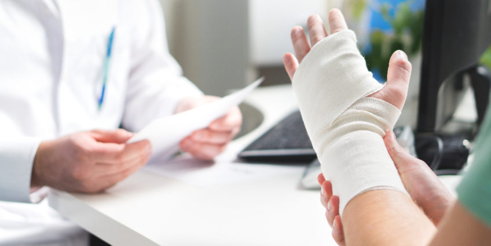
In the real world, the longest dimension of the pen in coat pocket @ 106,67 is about 15.6cm.
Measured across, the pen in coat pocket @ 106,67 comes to 0.9cm.
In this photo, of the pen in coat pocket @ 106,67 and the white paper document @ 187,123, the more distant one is the pen in coat pocket.
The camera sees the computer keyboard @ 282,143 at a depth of 106.4cm.
